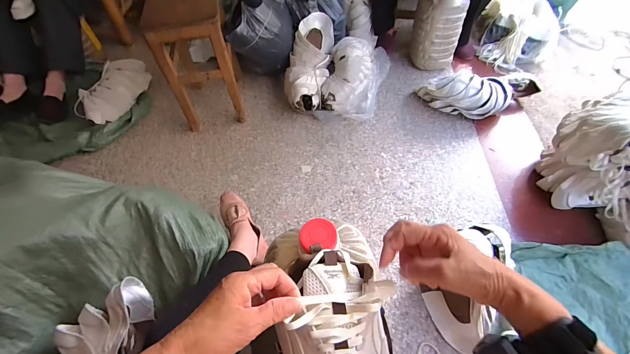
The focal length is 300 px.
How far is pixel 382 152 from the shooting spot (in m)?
1.084

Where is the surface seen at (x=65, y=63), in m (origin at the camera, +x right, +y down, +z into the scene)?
(-1.040, -0.474, 1.245)

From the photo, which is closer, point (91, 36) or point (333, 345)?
point (333, 345)

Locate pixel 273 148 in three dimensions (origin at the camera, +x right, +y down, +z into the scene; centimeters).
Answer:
(-15.6, -10.8, 111.0)

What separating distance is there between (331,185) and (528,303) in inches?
29.36

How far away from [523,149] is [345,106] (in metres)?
0.662

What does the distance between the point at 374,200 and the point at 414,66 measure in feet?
2.766

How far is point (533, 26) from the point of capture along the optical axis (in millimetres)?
1319

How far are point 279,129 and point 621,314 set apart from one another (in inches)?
43.94

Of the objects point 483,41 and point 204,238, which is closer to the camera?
point 204,238

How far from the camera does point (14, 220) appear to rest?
0.612m

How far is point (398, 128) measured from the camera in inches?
45.53

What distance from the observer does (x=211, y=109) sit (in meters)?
1.239

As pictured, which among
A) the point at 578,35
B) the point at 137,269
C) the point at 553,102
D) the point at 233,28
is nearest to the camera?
the point at 137,269

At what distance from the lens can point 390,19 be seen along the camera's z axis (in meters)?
1.399

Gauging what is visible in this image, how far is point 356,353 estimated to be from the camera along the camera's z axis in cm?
31.9

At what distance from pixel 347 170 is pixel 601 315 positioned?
76.1 centimetres

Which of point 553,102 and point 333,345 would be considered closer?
point 333,345

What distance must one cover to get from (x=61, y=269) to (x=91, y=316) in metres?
0.123

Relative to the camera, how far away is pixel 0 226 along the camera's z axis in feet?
1.950

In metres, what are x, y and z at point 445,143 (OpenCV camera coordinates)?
(0.481, -0.122, 1.102)

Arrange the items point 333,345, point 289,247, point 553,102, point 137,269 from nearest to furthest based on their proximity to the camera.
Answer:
point 333,345, point 289,247, point 137,269, point 553,102

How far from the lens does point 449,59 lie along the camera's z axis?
1.339m
